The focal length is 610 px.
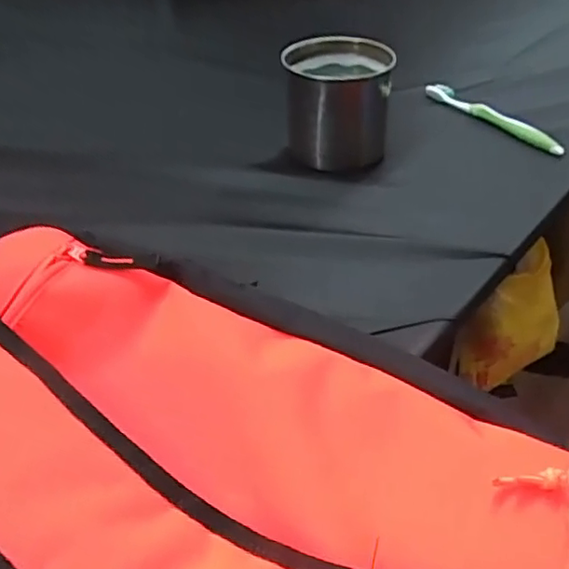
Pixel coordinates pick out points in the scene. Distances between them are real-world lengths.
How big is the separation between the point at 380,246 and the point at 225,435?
217 millimetres

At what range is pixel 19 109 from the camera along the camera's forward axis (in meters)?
0.836

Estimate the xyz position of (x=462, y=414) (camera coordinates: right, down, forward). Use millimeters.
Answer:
(100, 73, 338)

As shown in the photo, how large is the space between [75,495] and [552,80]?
0.768 metres

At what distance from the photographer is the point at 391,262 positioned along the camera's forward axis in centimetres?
47.1

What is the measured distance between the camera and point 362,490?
304 millimetres

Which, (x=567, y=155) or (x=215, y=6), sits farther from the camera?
(x=215, y=6)

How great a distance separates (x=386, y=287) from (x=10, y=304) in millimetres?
255

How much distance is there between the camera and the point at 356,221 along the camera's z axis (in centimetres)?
51.6

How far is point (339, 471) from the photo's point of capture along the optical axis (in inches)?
12.24

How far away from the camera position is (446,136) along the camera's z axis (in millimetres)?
623

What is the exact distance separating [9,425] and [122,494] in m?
0.063

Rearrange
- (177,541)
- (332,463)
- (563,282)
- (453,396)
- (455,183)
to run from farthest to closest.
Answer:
1. (563,282)
2. (455,183)
3. (453,396)
4. (332,463)
5. (177,541)

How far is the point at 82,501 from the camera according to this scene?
0.269m

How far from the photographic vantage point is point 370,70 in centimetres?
57.9

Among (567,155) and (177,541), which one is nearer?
(177,541)

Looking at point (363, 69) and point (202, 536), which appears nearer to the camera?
point (202, 536)

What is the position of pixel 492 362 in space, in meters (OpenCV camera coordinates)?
(0.266, 0.100, 0.773)

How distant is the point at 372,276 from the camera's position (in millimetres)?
461

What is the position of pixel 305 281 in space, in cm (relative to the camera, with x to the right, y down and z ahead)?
(1.6, -0.2, 45.6)

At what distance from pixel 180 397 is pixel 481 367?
0.541 metres

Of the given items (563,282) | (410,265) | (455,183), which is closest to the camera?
(410,265)

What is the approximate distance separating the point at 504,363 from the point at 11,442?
2.118ft
